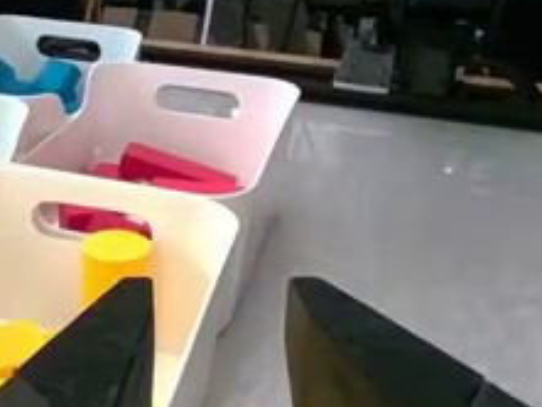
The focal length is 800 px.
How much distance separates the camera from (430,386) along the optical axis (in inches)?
3.00

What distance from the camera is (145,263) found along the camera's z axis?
33.3 cm

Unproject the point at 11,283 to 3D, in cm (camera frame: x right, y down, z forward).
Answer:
(-12.4, 3.8, 36.7)

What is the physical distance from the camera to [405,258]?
0.495 metres

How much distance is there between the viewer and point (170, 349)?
1.198 ft

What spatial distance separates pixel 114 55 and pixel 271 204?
19.6cm

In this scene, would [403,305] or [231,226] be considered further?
[403,305]

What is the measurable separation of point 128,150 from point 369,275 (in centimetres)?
17.4

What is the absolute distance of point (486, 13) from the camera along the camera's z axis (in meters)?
0.725

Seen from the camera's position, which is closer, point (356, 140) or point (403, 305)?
point (403, 305)

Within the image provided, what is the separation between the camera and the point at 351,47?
841 mm

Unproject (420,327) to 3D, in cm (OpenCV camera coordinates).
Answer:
(7.4, 6.3, 42.9)

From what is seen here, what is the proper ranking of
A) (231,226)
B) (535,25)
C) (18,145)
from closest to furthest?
(231,226)
(18,145)
(535,25)

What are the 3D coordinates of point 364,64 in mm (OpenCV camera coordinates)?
(87, -136, 801)

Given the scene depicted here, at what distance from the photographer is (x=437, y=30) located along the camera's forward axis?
728 mm

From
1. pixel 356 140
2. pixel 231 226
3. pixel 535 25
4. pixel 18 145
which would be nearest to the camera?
pixel 231 226

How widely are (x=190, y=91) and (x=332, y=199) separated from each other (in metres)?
0.123

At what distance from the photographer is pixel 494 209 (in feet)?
1.877

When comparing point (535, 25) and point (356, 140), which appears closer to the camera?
point (356, 140)

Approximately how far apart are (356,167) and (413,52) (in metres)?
0.178

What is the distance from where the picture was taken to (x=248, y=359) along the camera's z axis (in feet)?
1.264

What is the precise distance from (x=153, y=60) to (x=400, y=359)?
77.0 centimetres

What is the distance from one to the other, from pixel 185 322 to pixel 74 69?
0.953 ft
